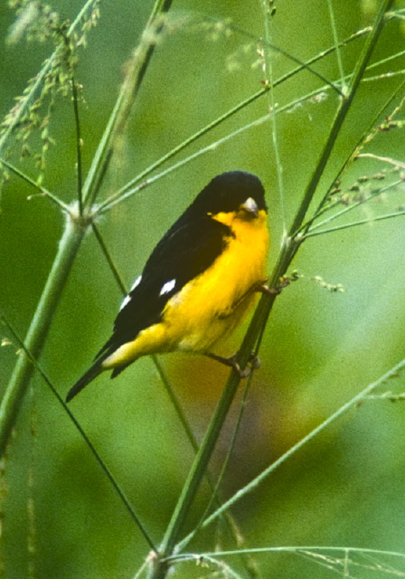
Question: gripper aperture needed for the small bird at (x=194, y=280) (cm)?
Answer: 4.4 centimeters.

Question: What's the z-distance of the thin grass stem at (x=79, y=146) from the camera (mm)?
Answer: 379 millimeters.

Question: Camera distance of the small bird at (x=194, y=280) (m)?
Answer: 0.465 meters.

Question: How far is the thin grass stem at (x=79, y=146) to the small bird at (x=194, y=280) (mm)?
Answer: 103 millimeters.

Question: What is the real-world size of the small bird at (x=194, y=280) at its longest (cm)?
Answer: 11.2 centimeters.

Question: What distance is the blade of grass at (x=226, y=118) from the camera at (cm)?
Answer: 43.4 centimeters.

